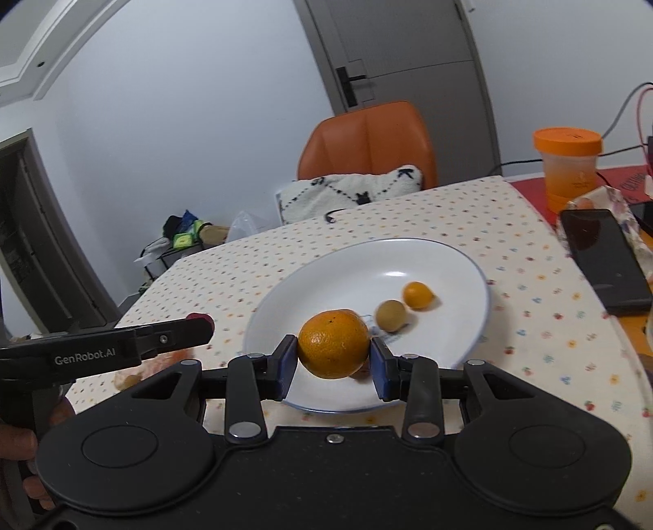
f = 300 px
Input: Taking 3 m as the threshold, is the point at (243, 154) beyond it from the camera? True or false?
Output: false
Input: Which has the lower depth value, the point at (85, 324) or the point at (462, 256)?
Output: the point at (462, 256)
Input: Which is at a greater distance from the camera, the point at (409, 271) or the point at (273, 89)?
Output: the point at (273, 89)
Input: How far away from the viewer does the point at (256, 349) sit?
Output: around 0.246 m
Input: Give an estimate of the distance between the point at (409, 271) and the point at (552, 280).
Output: around 0.144 m
